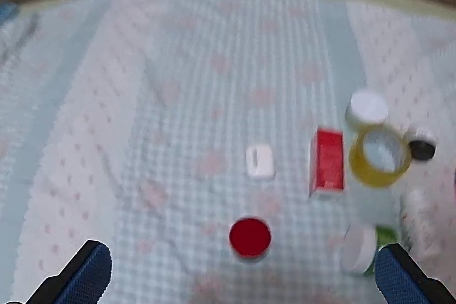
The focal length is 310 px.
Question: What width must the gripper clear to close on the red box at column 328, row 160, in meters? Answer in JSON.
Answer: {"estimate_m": 0.050}

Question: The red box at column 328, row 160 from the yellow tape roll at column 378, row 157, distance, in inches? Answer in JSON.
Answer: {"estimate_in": 4.3}

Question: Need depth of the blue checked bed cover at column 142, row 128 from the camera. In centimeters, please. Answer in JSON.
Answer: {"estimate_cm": 52.7}

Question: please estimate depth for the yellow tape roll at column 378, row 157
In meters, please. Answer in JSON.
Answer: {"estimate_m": 0.500}

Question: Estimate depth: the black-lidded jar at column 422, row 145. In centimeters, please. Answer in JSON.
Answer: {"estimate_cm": 47.5}

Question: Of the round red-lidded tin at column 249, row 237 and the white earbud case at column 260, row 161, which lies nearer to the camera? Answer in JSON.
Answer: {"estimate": "round red-lidded tin"}

